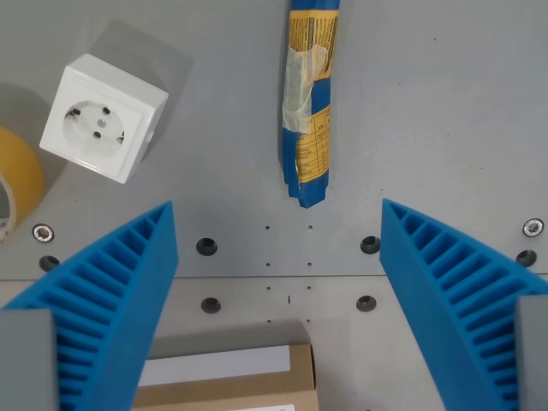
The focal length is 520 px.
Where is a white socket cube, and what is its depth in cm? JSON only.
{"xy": [105, 113], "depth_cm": 35.9}
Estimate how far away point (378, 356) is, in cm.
49.8
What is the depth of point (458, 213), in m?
0.432
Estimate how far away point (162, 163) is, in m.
0.412
